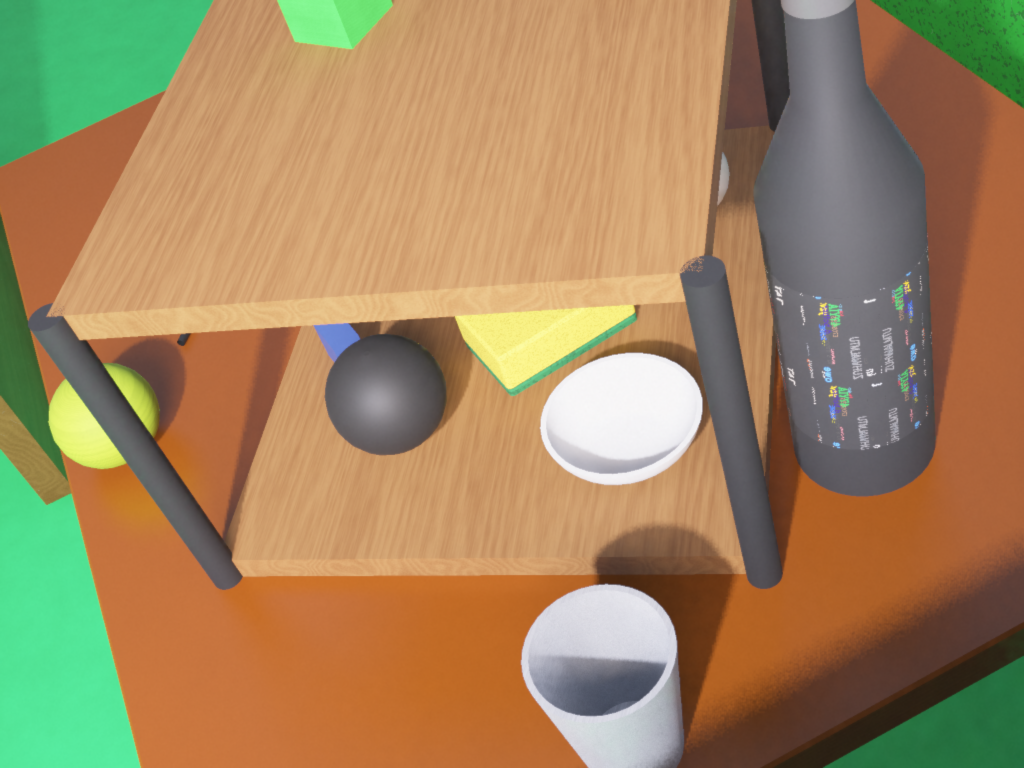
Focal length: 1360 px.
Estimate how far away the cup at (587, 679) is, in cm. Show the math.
Physical size ≈ 6.7 cm
Edges: (526, 684), (678, 673)
Size in the image = √((678 − 526)² + (684 − 673)²) = 152 px
Distance = focal length × physical size ÷ size in the image = 1360 × 6.7 ÷ 152 = 59.9 cm
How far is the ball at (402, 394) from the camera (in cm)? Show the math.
Physical size ≈ 6.9 cm
Edges: (325, 394), (446, 394)
Size in the image = 446 − 325 = 121 px
Distance = focal length × physical size ÷ size in the image = 1360 × 6.9 ÷ 121 = 77.6 cm
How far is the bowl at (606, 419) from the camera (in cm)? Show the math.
Physical size ≈ 8.9 cm
Edges: (541, 419), (700, 419)
Size in the image = 700 − 541 = 159 px
Distance = focal length × physical size ÷ size in the image = 1360 × 8.9 ÷ 159 = 76.1 cm
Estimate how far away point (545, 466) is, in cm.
77.4
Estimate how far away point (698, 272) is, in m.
0.555
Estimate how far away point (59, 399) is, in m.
0.854
